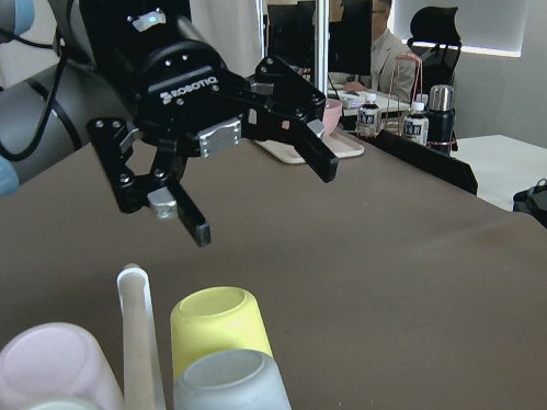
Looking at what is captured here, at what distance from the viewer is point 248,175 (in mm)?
1100

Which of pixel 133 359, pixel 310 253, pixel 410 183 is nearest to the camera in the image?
pixel 133 359

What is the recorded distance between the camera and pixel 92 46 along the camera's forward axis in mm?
317

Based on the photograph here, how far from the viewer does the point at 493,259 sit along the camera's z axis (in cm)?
70.9

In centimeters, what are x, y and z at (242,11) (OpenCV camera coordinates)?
(-11.6, -73.8, 196.5)

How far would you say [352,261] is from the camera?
2.368 feet

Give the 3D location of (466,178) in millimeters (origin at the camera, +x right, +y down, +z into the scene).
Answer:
(382, -53, 985)

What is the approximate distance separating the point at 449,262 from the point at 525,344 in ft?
0.63

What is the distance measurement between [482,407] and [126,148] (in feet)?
1.25

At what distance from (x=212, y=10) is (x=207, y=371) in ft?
6.09

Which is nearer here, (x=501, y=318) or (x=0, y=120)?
(x=0, y=120)

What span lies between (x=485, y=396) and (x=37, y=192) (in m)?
0.90

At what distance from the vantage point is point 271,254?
749mm

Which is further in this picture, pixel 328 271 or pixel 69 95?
pixel 328 271

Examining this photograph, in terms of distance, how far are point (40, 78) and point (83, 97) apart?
3.7cm

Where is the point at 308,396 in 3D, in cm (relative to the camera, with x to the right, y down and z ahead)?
(3.3, 18.1, 47.4)

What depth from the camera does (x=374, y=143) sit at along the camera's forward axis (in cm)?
132.2

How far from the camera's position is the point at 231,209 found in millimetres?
919

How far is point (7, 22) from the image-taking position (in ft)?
1.41

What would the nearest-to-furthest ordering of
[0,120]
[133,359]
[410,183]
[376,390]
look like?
[133,359]
[0,120]
[376,390]
[410,183]

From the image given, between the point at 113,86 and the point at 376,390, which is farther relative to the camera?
the point at 376,390

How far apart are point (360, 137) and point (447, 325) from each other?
0.90 m

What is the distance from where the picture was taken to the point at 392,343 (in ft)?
1.77
